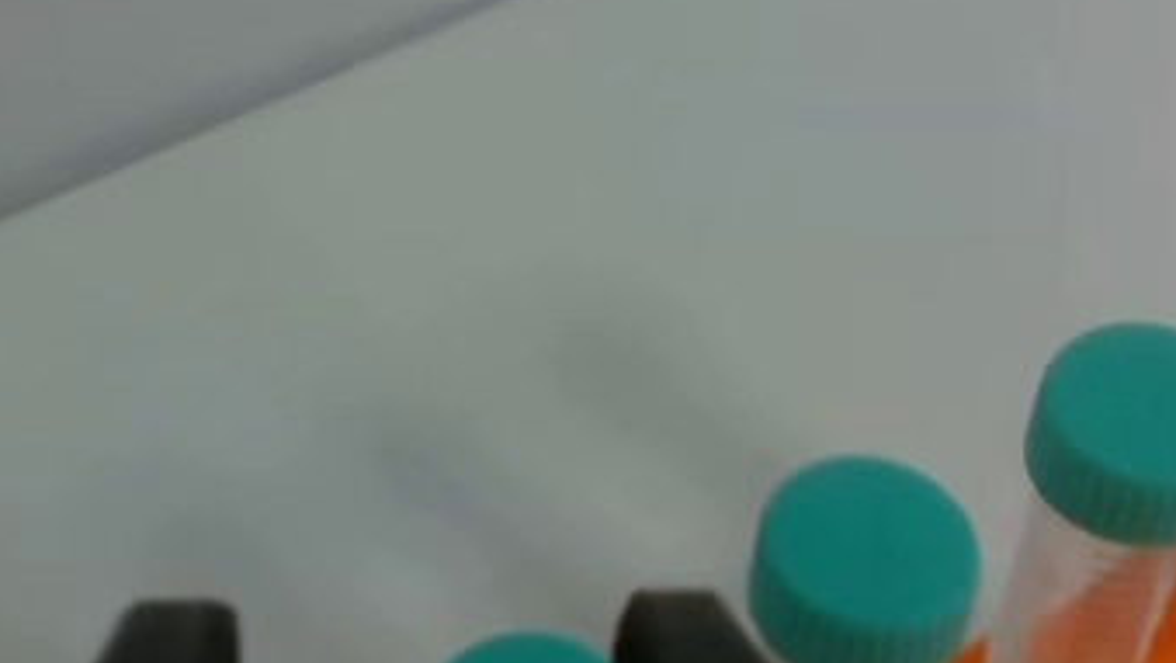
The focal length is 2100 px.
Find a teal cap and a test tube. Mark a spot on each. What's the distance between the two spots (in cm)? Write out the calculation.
Teal cap: at (865, 553), depth ≈ 22.4 cm
Test tube: at (1143, 414), depth ≈ 22.8 cm
Gap across the image ≈ 3.4 cm
Depth gap = 22.8 - 22.4 = 0.4 cm
Total distance = √(gap across the image² + depth gap²) = √(3.4² + 0.4²) = 3.4 cm
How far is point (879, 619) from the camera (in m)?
0.218
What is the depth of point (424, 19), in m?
0.499
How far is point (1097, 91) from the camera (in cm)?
47.0
